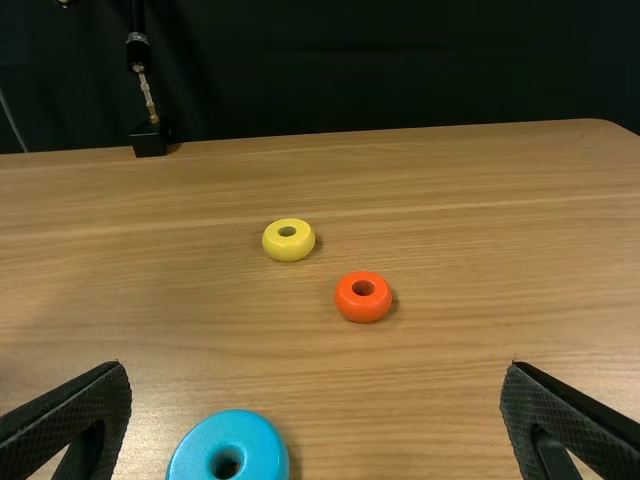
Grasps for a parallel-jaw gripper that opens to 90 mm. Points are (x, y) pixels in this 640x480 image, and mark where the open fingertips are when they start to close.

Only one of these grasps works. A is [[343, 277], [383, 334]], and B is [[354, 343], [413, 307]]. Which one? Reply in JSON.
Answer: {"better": "A", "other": "slips"}

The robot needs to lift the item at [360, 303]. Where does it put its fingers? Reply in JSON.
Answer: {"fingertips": [[322, 302], [404, 306]]}

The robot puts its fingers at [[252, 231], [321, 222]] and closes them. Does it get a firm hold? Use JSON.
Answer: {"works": false, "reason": "slips"}

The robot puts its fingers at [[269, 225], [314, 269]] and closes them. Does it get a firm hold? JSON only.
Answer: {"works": true}

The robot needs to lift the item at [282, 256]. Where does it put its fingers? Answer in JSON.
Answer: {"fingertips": [[251, 250], [326, 241]]}

